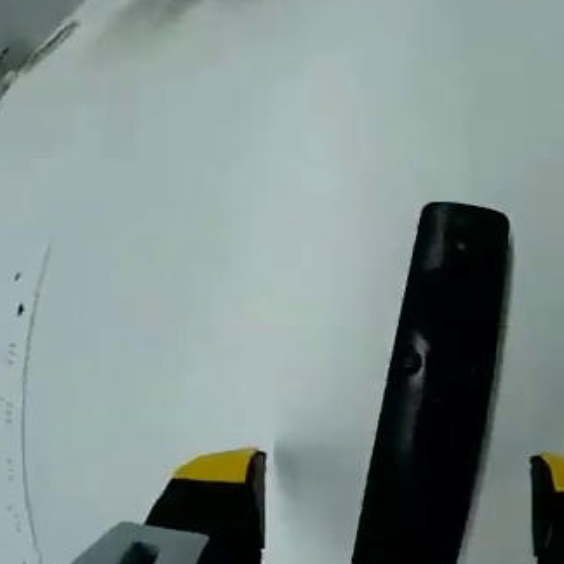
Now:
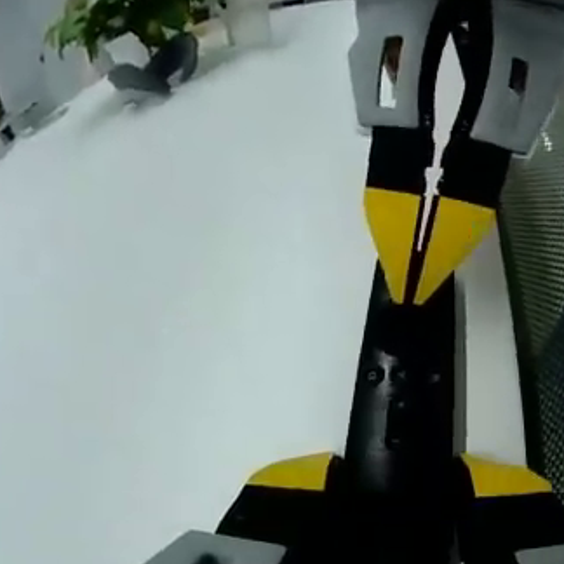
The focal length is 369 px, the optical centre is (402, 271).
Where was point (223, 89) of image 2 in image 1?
out of view
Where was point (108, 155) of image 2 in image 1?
[260, 50]
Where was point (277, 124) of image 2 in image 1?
[558, 32]
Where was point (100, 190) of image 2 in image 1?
[313, 105]
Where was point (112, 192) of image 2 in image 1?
[354, 108]
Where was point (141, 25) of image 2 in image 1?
out of view
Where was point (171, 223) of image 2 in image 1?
out of view
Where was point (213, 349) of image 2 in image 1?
out of view
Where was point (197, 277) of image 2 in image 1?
out of view
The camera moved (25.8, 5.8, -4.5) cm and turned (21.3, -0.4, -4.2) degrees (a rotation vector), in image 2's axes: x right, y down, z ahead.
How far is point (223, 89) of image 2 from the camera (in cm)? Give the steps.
Same point in image 1: out of view, so can't triangulate
Depth by eye ≈ 42.3 cm
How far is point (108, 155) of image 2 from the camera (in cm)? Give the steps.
Same point in image 1: (260, 50)
Lens distortion: too large to triangulate
Depth by eye ≈ 32.4 cm
